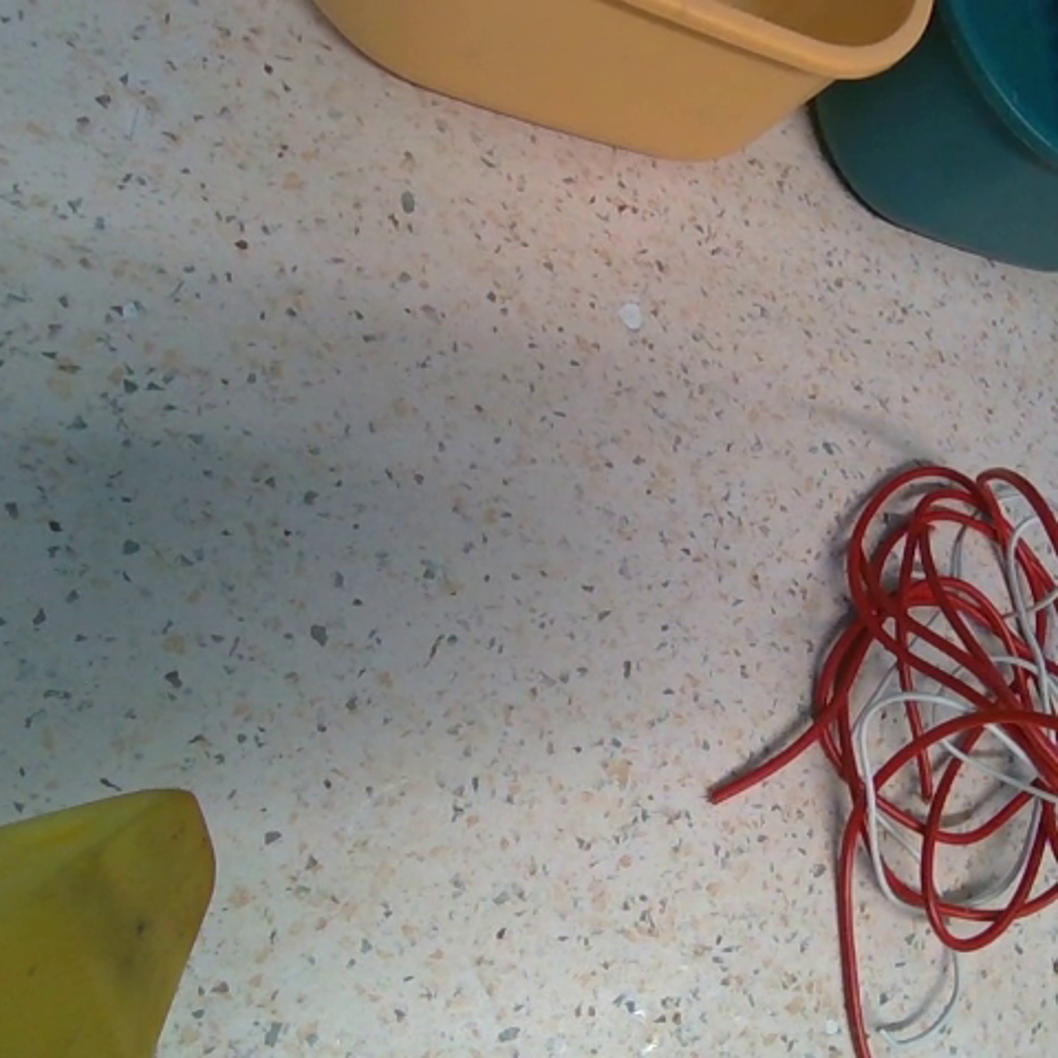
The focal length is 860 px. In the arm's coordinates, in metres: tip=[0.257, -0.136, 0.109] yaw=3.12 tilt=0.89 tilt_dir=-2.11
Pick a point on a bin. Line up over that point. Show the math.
Bin: at (673, 78)
Where the gripper would land: (385, 802)
Gap right in the picture ≈ 0.042 m
Gap up in the picture ≈ 0.162 m
Picture right, in the arm's axes = (cos(yaw), sin(yaw)) = (cos(3.12), sin(3.12)) = (-1.000, 0.022)
Picture up, in the arm's axes = (-sin(yaw), cos(yaw)) = (-0.022, -1.000)
Move = gap right × picture right + gap up × picture up = 0.042 × (-1.000, 0.022) + 0.162 × (-0.022, -1.000) = (-0.046, -0.161) m
Target = tip + move = (0.257, -0.136) + (-0.046, -0.161) = (0.211, -0.297) m
Distance to move = √((-0.046)² + (-0.161)²) = 0.167 m
Lined up already (within 0.02 m)? 0.167 ≥ 0.02, so no
